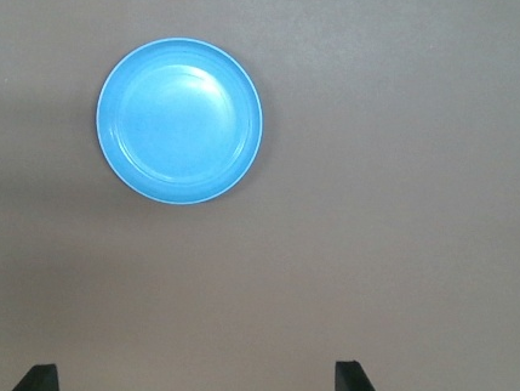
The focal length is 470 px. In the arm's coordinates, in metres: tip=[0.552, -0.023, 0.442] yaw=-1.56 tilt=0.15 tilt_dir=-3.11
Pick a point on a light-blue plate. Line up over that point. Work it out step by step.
Light-blue plate: at (178, 111)
Spot straight below the gripper: (214, 156)
Error right in the image ≈ -0.042 m
Error up in the image ≈ 0.055 m
Image right, in the arm's axes = (cos(yaw), sin(yaw)) = (cos(-1.56), sin(-1.56)) = (0.011, -1.000)
Image up, in the arm's axes = (-sin(yaw), cos(yaw)) = (1.000, 0.011)
Move = error right × image right + error up × image up = -0.042 × (0.011, -1.000) + 0.055 × (1.000, 0.011) = (0.055, 0.043) m
New position = tip + move = (0.552, -0.023) + (0.055, 0.043) = (0.607, 0.020) m
Distance to move = √(0.055² + 0.043²) = 0.070 m
Already lined up (within 0.02 m)? 0.070 ≥ 0.02, so no
